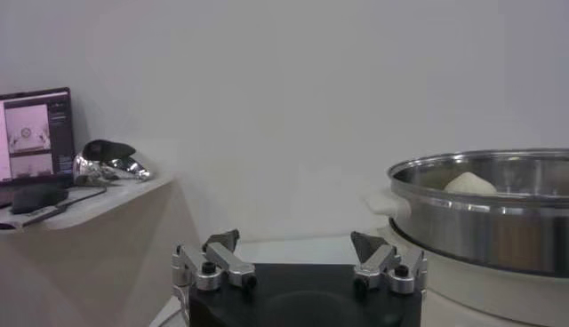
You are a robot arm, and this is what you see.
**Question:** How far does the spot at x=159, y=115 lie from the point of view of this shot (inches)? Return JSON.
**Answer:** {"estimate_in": 31.3}

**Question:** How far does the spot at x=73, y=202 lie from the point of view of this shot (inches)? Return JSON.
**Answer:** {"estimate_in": 21.5}

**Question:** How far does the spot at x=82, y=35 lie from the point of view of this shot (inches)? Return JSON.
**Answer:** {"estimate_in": 31.5}

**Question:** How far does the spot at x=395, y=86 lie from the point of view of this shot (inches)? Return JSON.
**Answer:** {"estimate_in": 27.5}

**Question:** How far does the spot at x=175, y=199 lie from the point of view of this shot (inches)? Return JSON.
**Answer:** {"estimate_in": 32.3}

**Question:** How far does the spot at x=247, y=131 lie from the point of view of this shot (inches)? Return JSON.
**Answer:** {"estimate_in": 30.1}

